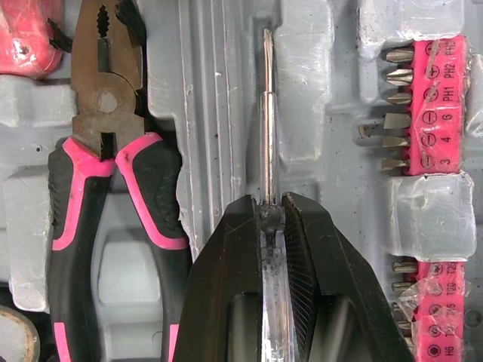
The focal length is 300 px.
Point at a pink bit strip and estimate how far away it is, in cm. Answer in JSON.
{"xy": [427, 151], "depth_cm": 10.4}
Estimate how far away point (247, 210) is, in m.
0.086
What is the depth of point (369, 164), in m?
0.116
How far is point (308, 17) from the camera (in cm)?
10.5
